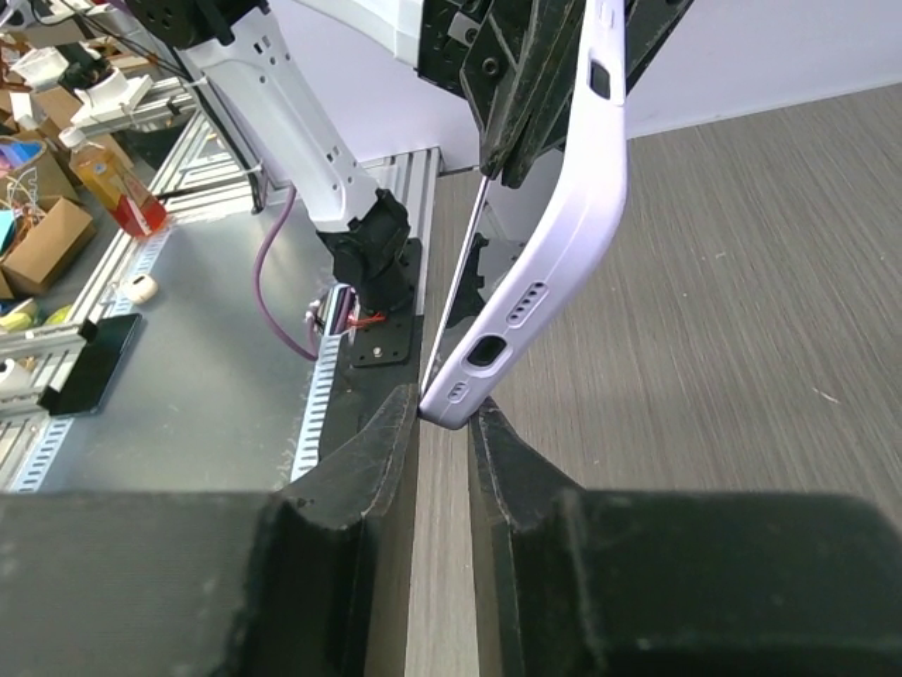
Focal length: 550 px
> Does the phone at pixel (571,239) appear on the right-hand side relative to the gripper?
Yes
